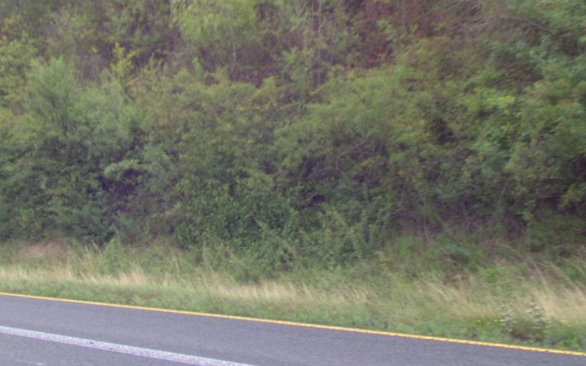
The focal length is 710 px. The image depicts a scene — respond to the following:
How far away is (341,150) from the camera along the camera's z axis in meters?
14.0

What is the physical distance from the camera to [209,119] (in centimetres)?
1538

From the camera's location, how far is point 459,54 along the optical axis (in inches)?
547

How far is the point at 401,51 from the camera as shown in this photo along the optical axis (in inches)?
628

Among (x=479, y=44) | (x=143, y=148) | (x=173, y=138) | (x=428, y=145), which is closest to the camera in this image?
(x=428, y=145)

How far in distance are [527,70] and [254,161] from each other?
5452mm

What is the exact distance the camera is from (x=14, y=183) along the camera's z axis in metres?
18.5

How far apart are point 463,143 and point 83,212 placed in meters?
9.22

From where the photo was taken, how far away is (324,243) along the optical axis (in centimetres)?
1327

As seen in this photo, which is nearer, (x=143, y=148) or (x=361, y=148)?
(x=361, y=148)

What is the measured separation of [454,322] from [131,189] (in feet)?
36.4

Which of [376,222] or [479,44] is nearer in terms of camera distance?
[376,222]

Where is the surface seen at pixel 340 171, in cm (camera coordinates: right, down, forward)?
(88, -22, 1423)

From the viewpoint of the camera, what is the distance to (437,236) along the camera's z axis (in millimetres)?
13126

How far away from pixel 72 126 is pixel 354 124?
8.54 meters

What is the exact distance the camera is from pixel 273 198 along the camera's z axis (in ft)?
46.6

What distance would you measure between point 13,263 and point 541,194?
1272cm

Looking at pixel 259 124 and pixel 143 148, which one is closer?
pixel 259 124

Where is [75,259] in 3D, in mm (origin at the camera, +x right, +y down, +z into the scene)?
(-5311, 1814, 16629)

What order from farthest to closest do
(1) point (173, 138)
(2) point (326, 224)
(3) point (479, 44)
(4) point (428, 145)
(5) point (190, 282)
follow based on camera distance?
(1) point (173, 138), (3) point (479, 44), (2) point (326, 224), (5) point (190, 282), (4) point (428, 145)

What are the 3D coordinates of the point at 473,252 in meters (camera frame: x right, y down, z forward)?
(2.88, 1.11, 12.22)

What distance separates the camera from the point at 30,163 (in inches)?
723

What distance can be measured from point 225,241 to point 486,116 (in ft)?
18.2
